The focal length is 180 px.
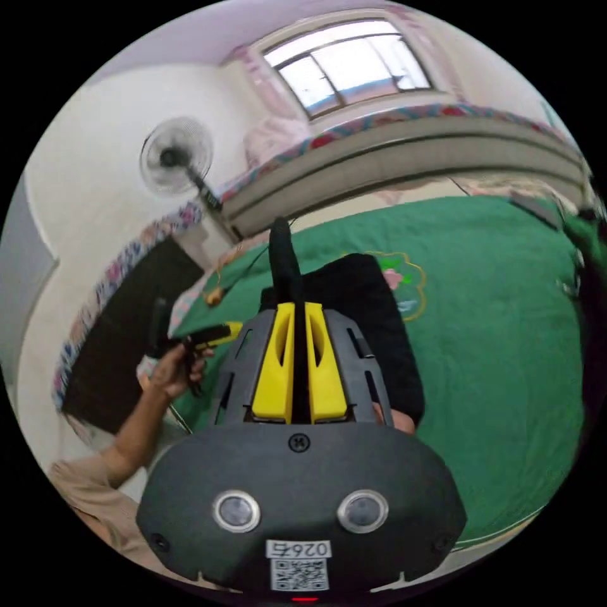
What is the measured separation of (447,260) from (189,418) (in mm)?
691

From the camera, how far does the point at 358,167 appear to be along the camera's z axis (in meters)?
0.849

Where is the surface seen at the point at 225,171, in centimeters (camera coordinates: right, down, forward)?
(-86.6, -146.9, 147.4)

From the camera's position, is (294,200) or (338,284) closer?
(338,284)

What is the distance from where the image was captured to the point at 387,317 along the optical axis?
0.280 metres

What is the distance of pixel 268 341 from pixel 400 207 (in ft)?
1.906

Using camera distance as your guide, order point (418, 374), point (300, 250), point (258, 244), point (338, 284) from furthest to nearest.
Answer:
point (258, 244)
point (300, 250)
point (338, 284)
point (418, 374)

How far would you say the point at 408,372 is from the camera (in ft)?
0.692

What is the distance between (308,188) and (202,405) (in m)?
1.269

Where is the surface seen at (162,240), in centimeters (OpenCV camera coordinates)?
(-93.8, -43.2, 88.9)

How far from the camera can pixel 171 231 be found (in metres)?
0.952

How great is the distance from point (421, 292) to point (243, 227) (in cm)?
147.2

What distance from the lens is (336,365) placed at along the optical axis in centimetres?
7.5

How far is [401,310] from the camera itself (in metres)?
0.274

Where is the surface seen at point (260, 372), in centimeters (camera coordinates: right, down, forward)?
(-1.9, 2.9, 7.3)

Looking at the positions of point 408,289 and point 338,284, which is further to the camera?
point 338,284

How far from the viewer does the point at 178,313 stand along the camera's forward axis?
858 mm

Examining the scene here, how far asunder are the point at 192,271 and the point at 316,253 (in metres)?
0.992

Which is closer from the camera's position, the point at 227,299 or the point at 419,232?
the point at 419,232

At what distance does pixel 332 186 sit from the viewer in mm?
990

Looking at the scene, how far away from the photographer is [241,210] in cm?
124.9

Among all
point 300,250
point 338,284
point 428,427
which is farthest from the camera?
point 300,250

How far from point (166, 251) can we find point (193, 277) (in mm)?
259
